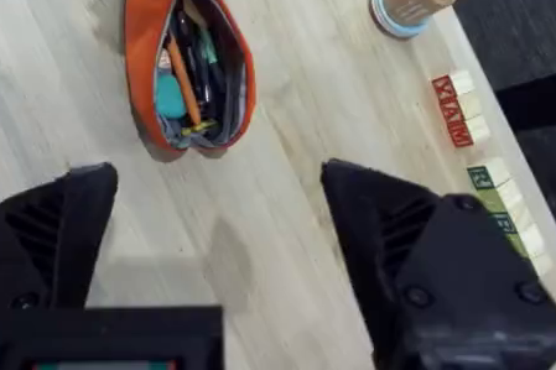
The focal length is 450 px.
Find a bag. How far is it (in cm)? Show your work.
Position in the image: (187, 48)
Edges: (124, 41), (240, 32)
Apparent size = √((240 - 124)² + (41 - 32)²) = 116 px
Physical size ≈ 10.9 cm
Distance from the camera = focal length · physical size / apparent size = 450 · 10.9 / 116 = 42.3 cm
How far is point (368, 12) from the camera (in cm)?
55.9
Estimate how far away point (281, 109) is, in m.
0.504
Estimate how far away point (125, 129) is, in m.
0.451
